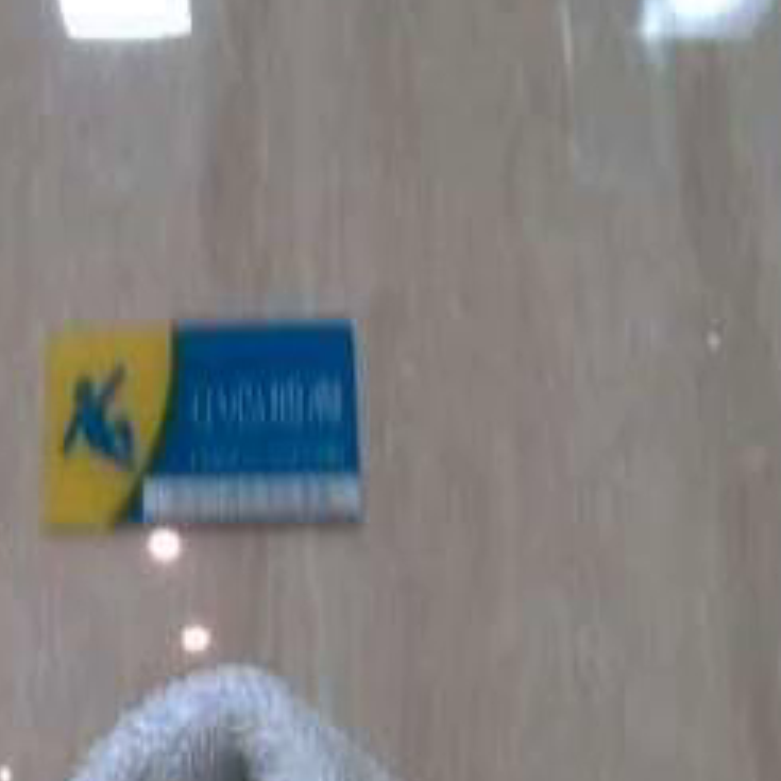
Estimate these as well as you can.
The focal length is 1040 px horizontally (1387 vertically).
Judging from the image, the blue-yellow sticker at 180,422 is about 12.3 centimetres long.
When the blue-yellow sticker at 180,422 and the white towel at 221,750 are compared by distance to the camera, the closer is the white towel.
